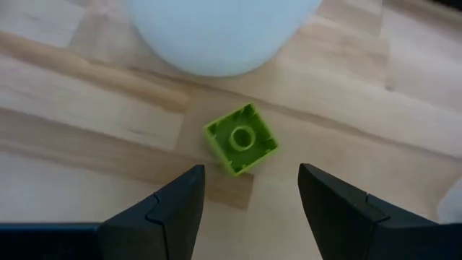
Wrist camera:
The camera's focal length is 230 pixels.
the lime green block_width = 3.3 centimetres.
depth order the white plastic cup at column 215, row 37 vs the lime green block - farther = The lime green block.
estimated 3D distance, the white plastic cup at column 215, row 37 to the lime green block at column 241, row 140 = 5.8 centimetres.
